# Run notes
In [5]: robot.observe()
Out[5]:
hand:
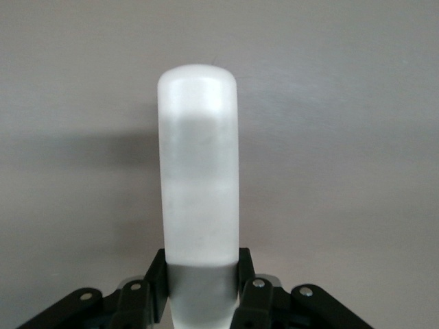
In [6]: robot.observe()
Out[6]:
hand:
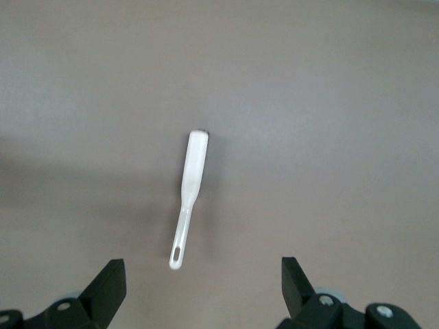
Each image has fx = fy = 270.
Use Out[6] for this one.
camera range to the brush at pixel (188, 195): 0.544 m.
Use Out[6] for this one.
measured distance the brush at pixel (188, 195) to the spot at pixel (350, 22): 0.502 m.
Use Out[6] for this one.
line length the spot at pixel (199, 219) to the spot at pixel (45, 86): 0.445 m.
